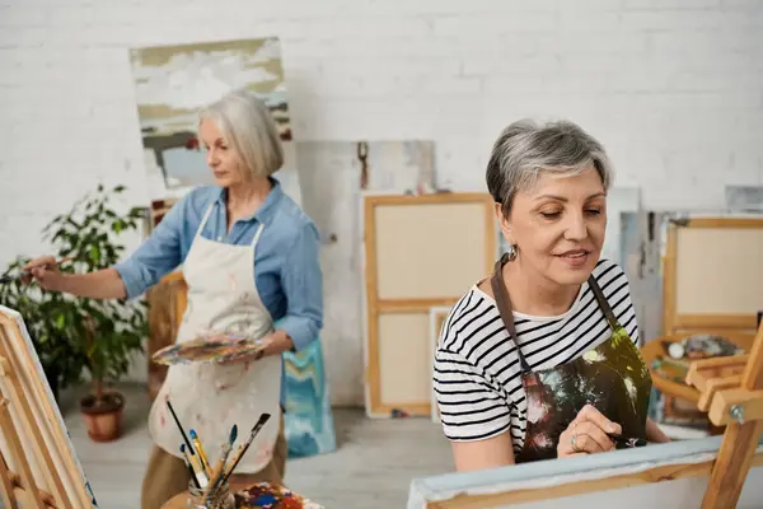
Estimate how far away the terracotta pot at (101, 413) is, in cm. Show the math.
Opposite edges: (105, 390), (105, 442)
Physical size across the line of sight ≈ 24.5 cm
Size in the image = 442 − 390 = 52 px
Focal length ≈ 790 px
Distance from the camera = focal length × physical size / size in the image = 790 × 24.5 / 52 = 372.2 cm
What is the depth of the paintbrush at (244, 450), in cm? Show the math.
Opposite edges: (268, 413), (223, 480)
Physical size across the line of sight ≈ 18.8 cm
Size in the image = √((268 − 223)² + (480 − 413)²) = 81 px
Distance from the camera = focal length × physical size / size in the image = 790 × 18.8 / 81 = 183.4 cm
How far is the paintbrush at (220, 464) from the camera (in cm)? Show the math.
Opposite edges: (235, 424), (206, 503)
Physical size across the line of sight ≈ 18.7 cm
Size in the image = √((235 − 206)² + (503 − 424)²) = 84 px
Distance from the camera = focal length × physical size / size in the image = 790 × 18.7 / 84 = 175.9 cm
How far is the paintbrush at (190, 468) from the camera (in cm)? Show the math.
Opposite edges: (182, 444), (198, 488)
Physical size across the line of sight ≈ 10.9 cm
Size in the image = √((198 − 182)² + (488 − 444)²) = 47 px
Distance from the camera = focal length × physical size / size in the image = 790 × 10.9 / 47 = 183.2 cm
